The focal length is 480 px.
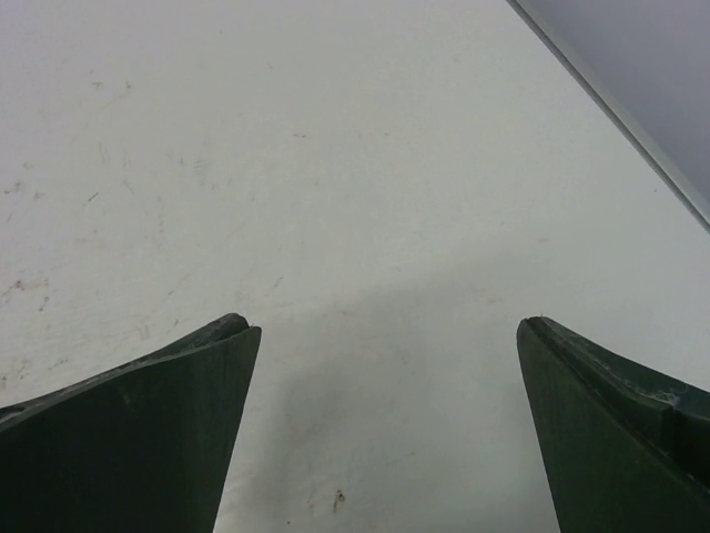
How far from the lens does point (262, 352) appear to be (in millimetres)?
203

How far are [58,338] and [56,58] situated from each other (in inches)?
7.47

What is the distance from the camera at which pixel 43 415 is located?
0.074 meters

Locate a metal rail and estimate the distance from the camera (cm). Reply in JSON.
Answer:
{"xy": [693, 205], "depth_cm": 26.0}

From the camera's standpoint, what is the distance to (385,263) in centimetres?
22.6

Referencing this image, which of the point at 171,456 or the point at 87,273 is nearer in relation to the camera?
the point at 171,456

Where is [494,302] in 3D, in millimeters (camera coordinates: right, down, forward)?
(64, 16, 215)

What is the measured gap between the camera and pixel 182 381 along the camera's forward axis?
10.2 cm

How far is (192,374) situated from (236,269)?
12.0cm

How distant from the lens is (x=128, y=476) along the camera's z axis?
0.083 m

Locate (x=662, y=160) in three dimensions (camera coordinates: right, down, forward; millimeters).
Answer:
(193, -66, 283)

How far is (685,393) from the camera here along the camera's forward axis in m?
0.081

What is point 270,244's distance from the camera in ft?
0.756

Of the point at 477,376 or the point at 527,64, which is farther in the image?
the point at 527,64

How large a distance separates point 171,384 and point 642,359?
0.637 feet

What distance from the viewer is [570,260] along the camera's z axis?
0.228 meters

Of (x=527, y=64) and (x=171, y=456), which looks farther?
(x=527, y=64)
